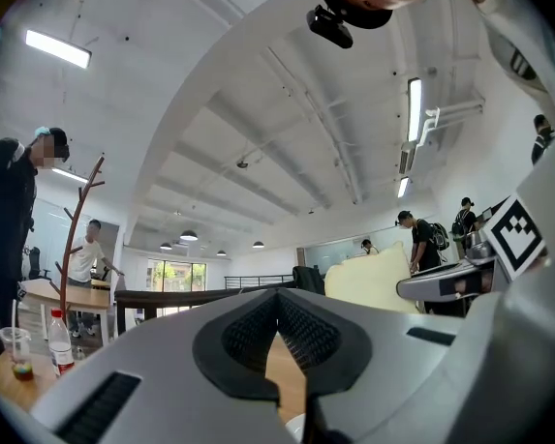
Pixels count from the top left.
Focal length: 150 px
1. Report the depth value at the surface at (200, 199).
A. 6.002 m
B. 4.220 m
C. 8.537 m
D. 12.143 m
B
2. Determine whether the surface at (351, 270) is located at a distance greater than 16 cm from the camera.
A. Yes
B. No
A
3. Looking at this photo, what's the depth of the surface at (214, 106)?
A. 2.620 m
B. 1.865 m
B
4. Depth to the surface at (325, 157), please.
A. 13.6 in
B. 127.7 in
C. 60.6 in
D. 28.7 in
B
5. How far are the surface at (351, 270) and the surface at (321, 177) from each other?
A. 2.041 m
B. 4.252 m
B
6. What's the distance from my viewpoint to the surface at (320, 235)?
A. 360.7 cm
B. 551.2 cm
B
